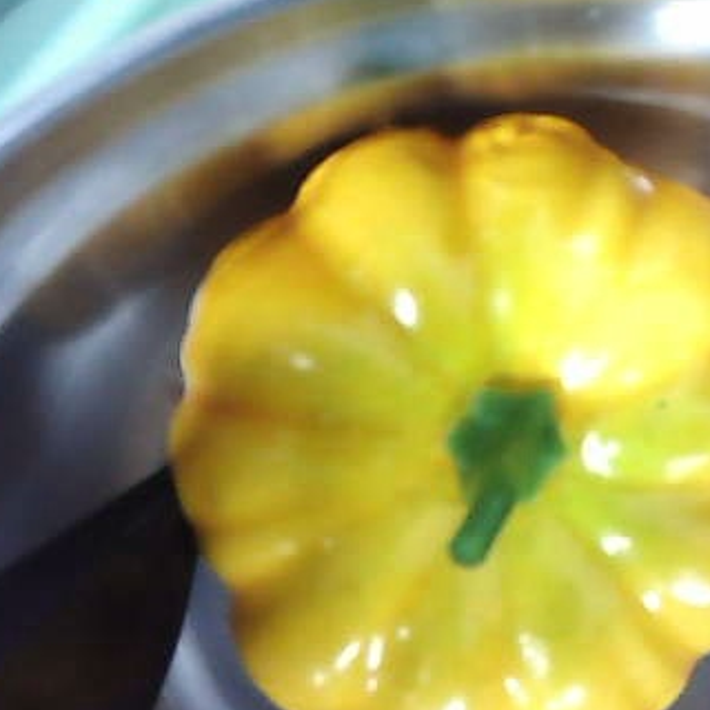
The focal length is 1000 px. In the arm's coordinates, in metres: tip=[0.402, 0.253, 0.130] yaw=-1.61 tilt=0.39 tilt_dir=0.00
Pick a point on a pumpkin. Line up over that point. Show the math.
Pumpkin: pixel (500, 440)
Spot straight below the gripper: (491, 489)
Error right in the image ~ 0.001 m
Error up in the image ~ 0.011 m
Image right, in the arm's axes = (cos(yaw), sin(yaw)) = (cos(-1.61), sin(-1.61)) = (-0.039, -0.999)
Image up, in the arm's axes = (-sin(yaw), cos(yaw)) = (0.999, -0.039)
Move = error right * image right + error up * image up = 0.001 * (-0.039, -0.999) + 0.011 * (0.999, -0.039) = (0.011, -0.001) m
Target = tip + move = (0.402, 0.253) + (0.011, -0.001) = (0.413, 0.252) m
Length of the move = sqrt(0.011**2 + (-0.001)**2) = 0.011 m
Lined up already (within 0.02 m)? 0.011 < 0.02, so yes
